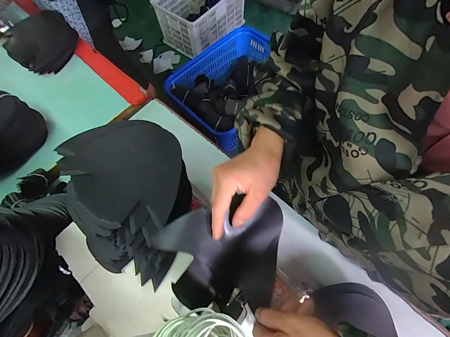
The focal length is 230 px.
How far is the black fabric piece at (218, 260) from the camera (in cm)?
30.5
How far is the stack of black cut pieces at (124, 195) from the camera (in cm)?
35.3
